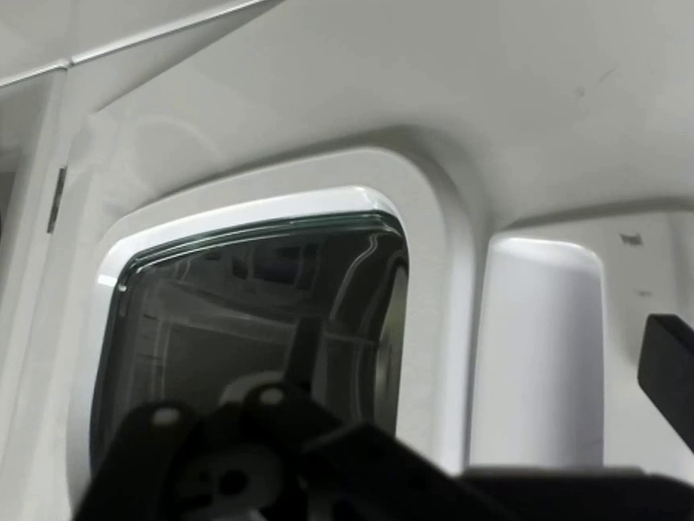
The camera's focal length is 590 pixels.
Q: I want to know how far the point at x=242, y=30 is from the camera.
A: Close to 50.5 centimeters.
Q: depth from camera for the point at x=14, y=56
A: It's roughly 72.0 centimeters from the lens.
Q: So how far away from us is the point at x=205, y=61 in this picture?
A: Close to 52.7 centimeters.
Q: how far away is the point at x=205, y=61 from the point at x=404, y=466
A: Just about 50.3 centimeters.
